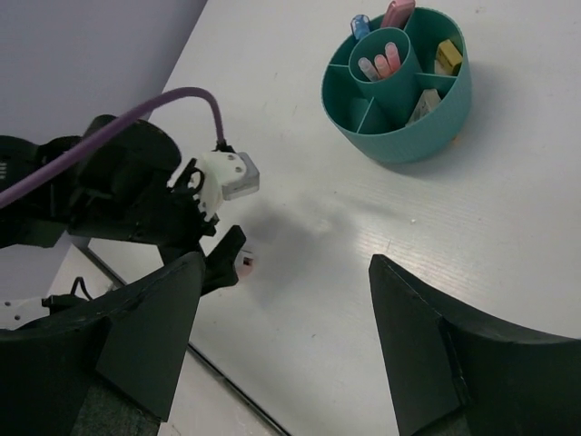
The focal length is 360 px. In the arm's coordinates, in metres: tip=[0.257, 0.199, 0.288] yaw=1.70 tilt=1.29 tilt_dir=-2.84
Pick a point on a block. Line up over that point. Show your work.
Block: pixel (243, 263)
Where the gripper would land: (432, 316)
Offset right in the picture ~ -0.237 m
Offset up in the picture ~ 0.079 m
Picture right, in the arm's axes = (cos(yaw), sin(yaw)) = (cos(1.70), sin(1.70)) = (-0.129, 0.992)
Picture up, in the arm's axes = (-sin(yaw), cos(yaw)) = (-0.992, -0.129)
Move = offset right * picture right + offset up * picture up = -0.237 * (-0.129, 0.992) + 0.079 * (-0.992, -0.129) = (-0.048, -0.245) m
Target = tip + move = (0.257, 0.199) + (-0.048, -0.245) = (0.209, -0.046) m
Distance to move = sqrt((-0.048)**2 + (-0.245)**2) = 0.250 m
Lined up to begin with (within 0.02 m)? 0.250 >= 0.02, so no
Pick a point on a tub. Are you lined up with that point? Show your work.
Tub: pixel (435, 123)
Where the gripper would land: (432, 316)
Offset right in the picture ~ 0.043 m
Offset up in the picture ~ 0.168 m
Picture right, in the arm's axes = (cos(yaw), sin(yaw)) = (cos(1.70), sin(1.70)) = (-0.129, 0.992)
Picture up, in the arm's axes = (-sin(yaw), cos(yaw)) = (-0.992, -0.129)
Move = offset right * picture right + offset up * picture up = 0.043 * (-0.129, 0.992) + 0.168 * (-0.992, -0.129) = (-0.172, 0.021) m
Target = tip + move = (0.257, 0.199) + (-0.172, 0.021) = (0.085, 0.220) m
Distance to move = sqrt((-0.172)**2 + 0.021**2) = 0.173 m
Lined up (within 0.02 m)? 0.173 >= 0.02, so no
